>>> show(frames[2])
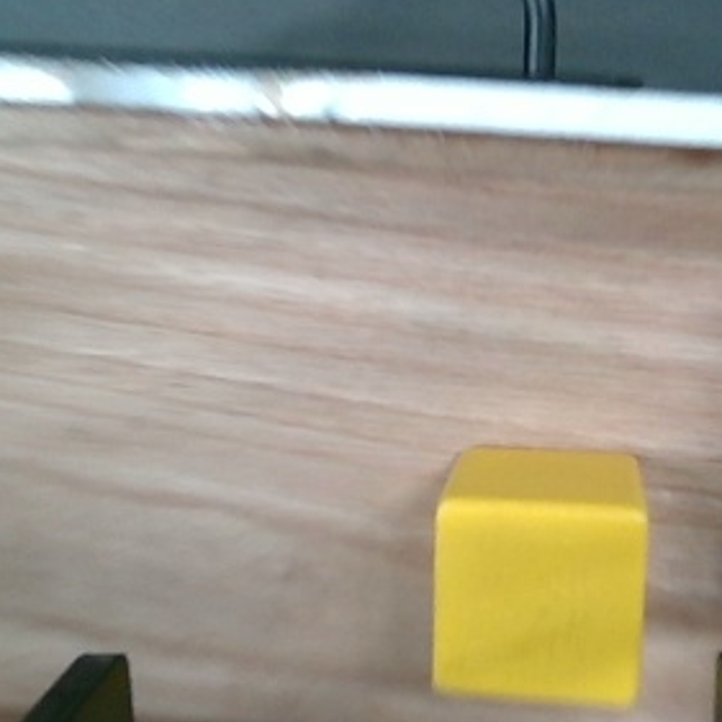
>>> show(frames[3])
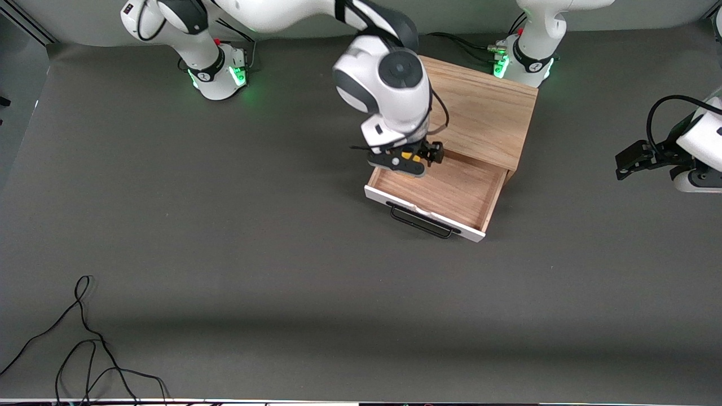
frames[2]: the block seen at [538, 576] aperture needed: 1.8 inches
